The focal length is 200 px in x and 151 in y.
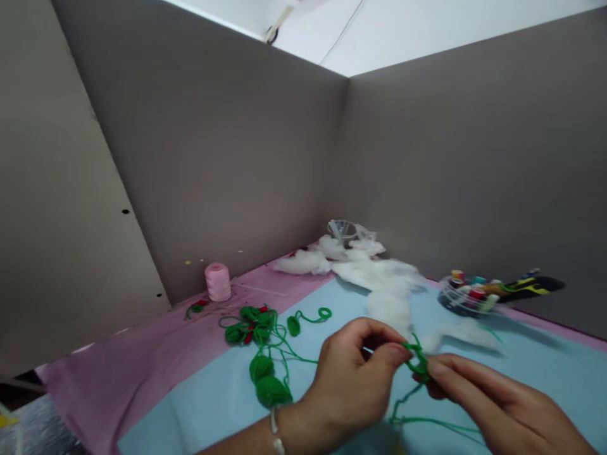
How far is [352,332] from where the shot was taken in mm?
211

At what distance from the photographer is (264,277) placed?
0.512 meters

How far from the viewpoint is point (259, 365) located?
0.282 metres

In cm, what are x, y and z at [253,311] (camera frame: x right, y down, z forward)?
(-9.5, 21.3, 36.8)

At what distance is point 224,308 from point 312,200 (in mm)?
467

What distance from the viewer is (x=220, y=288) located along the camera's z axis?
1.293 ft

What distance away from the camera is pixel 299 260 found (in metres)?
0.517

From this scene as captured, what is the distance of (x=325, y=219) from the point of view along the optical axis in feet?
2.272

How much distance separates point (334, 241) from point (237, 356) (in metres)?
0.398

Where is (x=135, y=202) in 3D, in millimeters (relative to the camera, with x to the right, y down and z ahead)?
(-245, -49, 245)

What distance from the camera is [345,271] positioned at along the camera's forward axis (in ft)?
1.717

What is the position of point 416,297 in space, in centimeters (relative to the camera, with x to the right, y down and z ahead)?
(24.8, 21.4, 52.9)

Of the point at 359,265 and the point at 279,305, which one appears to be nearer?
the point at 279,305

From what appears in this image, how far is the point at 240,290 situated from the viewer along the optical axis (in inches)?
17.85

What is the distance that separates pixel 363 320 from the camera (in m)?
0.228

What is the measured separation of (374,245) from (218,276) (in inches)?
16.63

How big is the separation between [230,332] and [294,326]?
11.9 centimetres

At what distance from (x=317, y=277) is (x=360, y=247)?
158 mm

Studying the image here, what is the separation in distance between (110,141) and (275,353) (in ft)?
1.507
